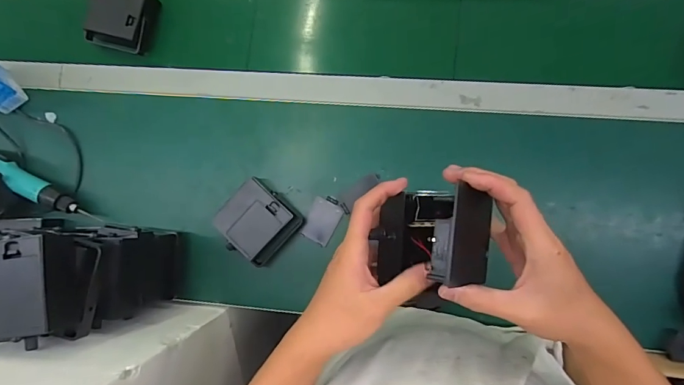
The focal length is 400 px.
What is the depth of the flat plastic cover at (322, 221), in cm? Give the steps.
Endpoints: (334, 198), (310, 239)
Actual size ~ 6.7 cm
Size in pixels = sqrt((334 - 310)**2 + (239 - 198)**2) = 48 px
Distance = focal length * actual size / size in pixels = 400 * 6.7 / 48 = 55.8 cm
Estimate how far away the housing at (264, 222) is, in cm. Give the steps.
Endpoints: (278, 194), (228, 249)
Actual size ~ 10.2 cm
Size in pixels = sqrt((278 - 228)**2 + (249 - 194)**2) = 74 px
Distance = focal length * actual size / size in pixels = 400 * 10.2 / 74 = 55.1 cm
